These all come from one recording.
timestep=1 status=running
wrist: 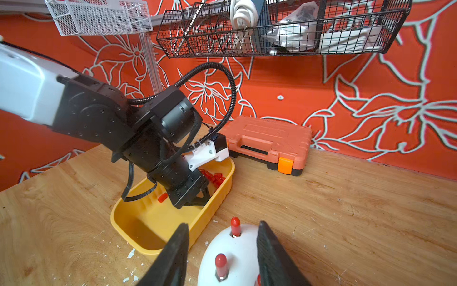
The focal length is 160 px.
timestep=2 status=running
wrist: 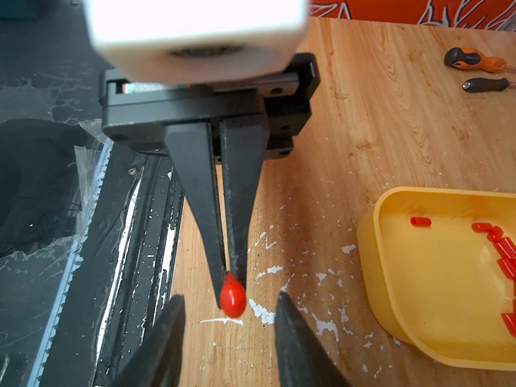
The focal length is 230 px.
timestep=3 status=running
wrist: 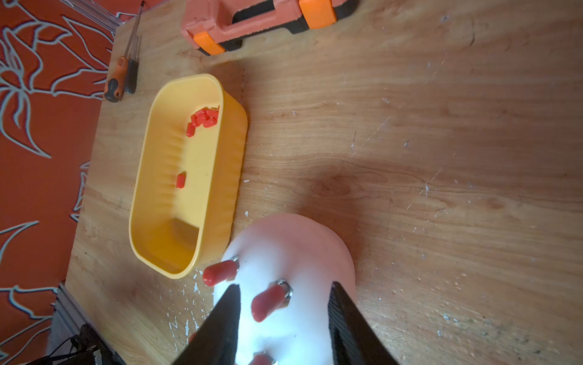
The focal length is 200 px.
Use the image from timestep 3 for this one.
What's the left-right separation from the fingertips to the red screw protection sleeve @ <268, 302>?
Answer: 1.0 cm left
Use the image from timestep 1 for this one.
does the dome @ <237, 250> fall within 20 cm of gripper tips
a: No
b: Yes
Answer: b
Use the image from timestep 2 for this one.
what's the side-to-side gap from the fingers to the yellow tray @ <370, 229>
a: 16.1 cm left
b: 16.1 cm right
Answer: b
